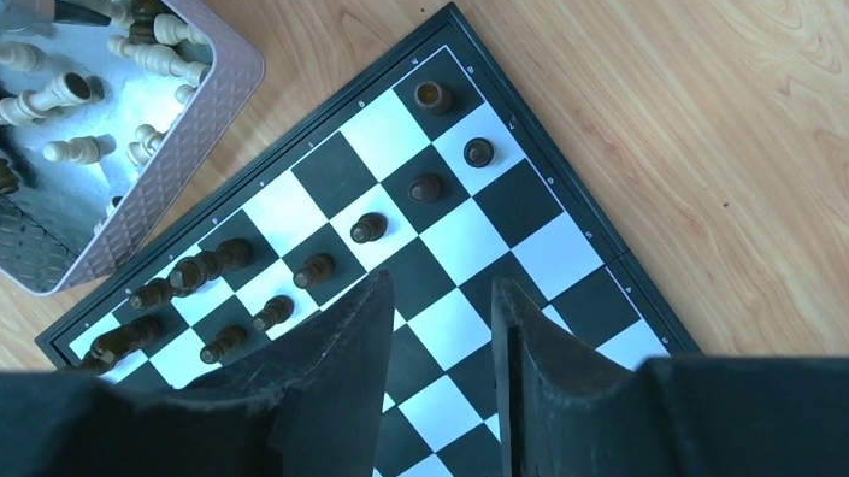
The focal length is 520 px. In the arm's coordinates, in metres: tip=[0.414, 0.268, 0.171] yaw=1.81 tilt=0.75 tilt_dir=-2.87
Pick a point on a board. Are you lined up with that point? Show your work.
Board: pixel (513, 224)
Going straight down, the gripper lands at: (461, 225)
Error right in the image ≈ 0.028 m
Error up in the image ≈ 0.000 m
Image right, in the arm's axes = (cos(yaw), sin(yaw)) = (cos(1.81), sin(1.81)) = (-0.237, 0.972)
Image up, in the arm's axes = (-sin(yaw), cos(yaw)) = (-0.972, -0.237)
Move = error right × image right + error up × image up = 0.028 × (-0.237, 0.972) + 0.000 × (-0.972, -0.237) = (-0.007, 0.027) m
Goal = tip + move = (0.414, 0.268) + (-0.007, 0.027) = (0.407, 0.295) m
Distance to move = √((-0.007)² + 0.027²) = 0.028 m
Lined up (within 0.02 m)? 0.028 ≥ 0.02, so no
